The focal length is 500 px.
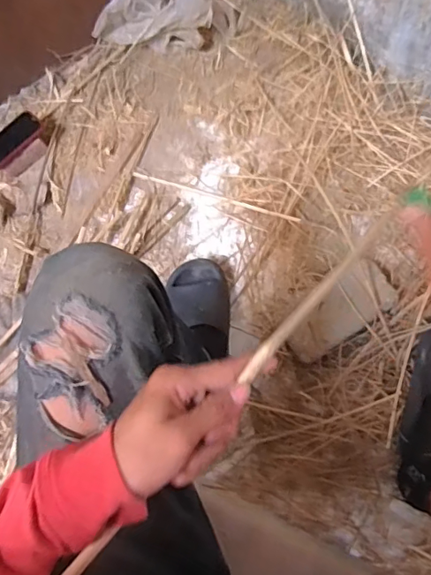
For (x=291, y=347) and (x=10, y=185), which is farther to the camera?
(x=10, y=185)

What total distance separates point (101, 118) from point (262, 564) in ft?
3.010

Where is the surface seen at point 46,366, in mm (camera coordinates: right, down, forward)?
(-130, 62, 401)

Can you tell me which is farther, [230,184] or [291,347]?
[230,184]

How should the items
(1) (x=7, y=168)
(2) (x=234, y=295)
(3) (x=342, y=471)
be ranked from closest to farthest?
(3) (x=342, y=471) < (2) (x=234, y=295) < (1) (x=7, y=168)

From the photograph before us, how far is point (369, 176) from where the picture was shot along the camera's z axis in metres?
0.978

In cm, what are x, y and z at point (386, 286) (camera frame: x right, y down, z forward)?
(31.1, -0.1, 88.1)

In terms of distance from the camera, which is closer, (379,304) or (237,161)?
(379,304)

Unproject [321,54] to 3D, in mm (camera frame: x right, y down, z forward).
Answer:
(221, -482, 1026)

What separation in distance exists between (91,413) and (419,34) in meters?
0.855

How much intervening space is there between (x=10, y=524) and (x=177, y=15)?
103.0 cm

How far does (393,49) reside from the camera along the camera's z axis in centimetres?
94.4

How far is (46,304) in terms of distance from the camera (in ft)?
1.307

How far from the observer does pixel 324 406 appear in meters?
0.824

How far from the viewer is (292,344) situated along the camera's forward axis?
83.2 cm

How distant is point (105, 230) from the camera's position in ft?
3.333

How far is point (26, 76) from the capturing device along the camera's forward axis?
1131 millimetres

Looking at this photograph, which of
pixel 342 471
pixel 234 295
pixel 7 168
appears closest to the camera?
pixel 342 471

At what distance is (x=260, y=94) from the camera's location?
3.500ft

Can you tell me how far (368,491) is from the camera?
0.810m

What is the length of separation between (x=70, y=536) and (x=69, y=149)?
2.942 feet

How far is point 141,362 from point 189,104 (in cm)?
81.9

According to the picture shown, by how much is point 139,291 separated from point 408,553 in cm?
65.4
